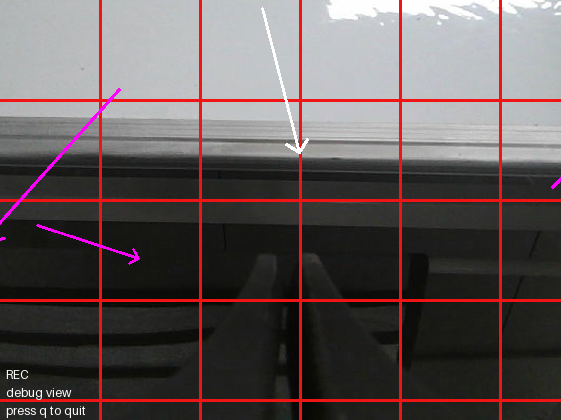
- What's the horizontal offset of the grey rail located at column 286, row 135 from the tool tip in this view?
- right 0.2 cm
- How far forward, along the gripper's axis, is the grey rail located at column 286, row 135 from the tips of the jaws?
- approximately 12.6 cm
